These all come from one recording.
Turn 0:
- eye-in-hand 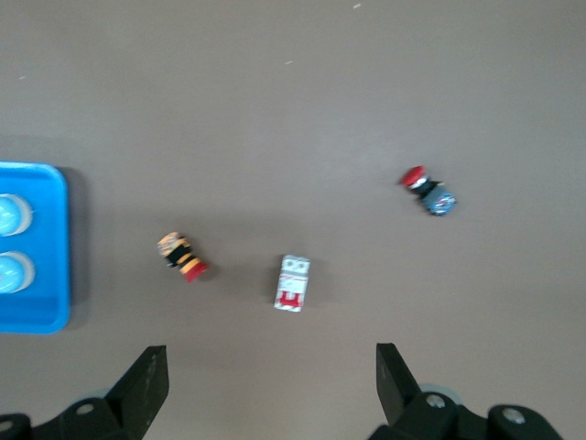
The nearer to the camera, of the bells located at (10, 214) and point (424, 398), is point (424, 398).
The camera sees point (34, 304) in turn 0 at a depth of 22.4 in.
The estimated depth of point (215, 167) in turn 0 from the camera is 21.3 in.
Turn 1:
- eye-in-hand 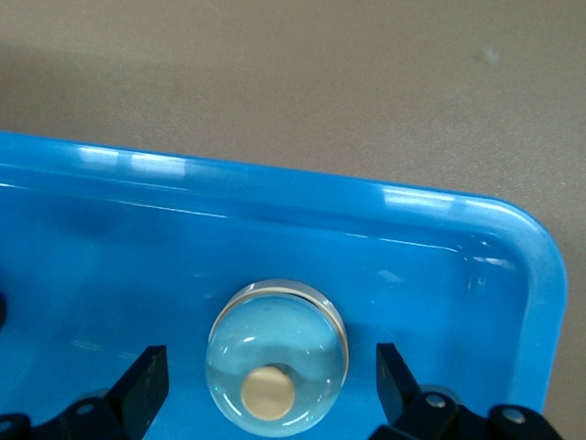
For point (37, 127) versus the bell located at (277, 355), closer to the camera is the bell located at (277, 355).
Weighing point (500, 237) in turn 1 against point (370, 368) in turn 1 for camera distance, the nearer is point (500, 237) in turn 1.
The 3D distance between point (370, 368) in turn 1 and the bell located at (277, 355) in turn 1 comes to 2.2 in.
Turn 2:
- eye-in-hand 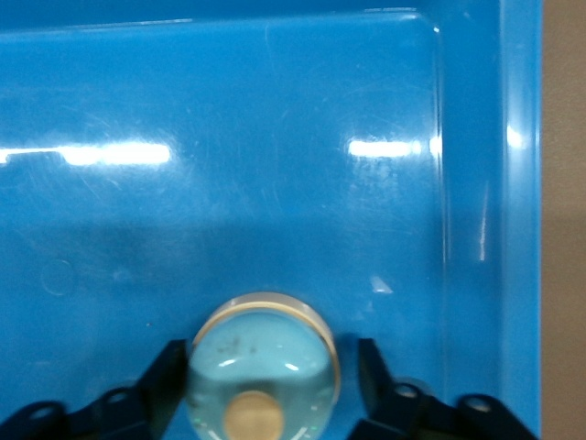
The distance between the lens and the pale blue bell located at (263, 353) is 4.9 in.
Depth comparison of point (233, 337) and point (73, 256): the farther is point (73, 256).
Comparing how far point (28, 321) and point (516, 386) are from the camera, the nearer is point (516, 386).
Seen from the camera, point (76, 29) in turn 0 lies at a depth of 20.5 in.
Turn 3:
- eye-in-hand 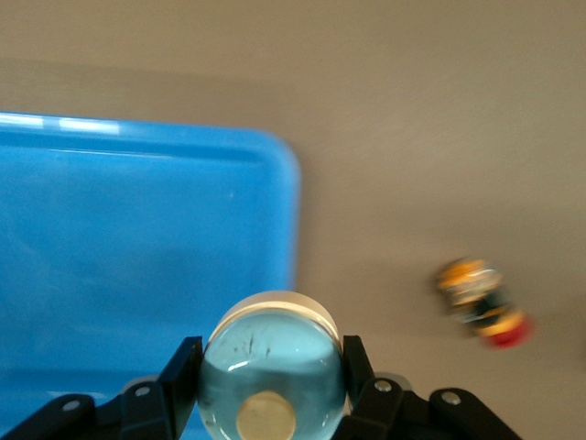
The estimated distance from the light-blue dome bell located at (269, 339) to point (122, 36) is 10.3 in.
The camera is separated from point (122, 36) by 10.5 in.
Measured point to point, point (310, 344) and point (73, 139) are 9.5 in apart.
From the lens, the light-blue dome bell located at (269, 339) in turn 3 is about 5.1 in away.
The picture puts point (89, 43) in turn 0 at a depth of 20.6 in.
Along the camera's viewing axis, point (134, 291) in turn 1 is 6.8 in out.
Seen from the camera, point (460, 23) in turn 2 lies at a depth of 5.3 in.
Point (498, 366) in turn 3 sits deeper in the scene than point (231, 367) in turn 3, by 8.4 in.
